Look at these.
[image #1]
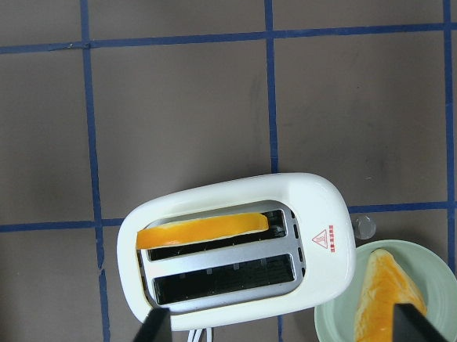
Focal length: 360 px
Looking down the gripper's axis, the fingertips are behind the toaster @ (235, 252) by 17 centimetres.
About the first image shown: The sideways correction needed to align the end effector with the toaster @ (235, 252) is 3 centimetres left.
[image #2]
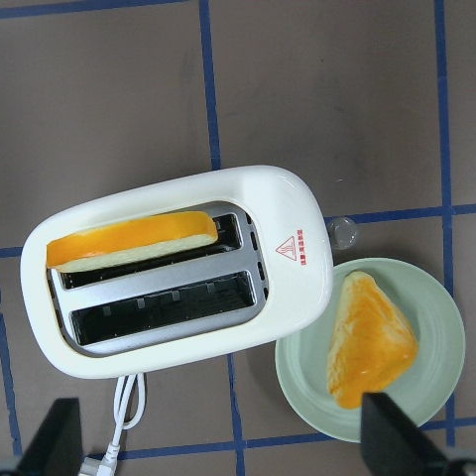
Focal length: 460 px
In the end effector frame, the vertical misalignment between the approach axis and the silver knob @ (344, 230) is 5 centimetres up.
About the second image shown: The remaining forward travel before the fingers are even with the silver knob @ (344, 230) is 19 centimetres.
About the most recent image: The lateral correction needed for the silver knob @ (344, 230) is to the right.
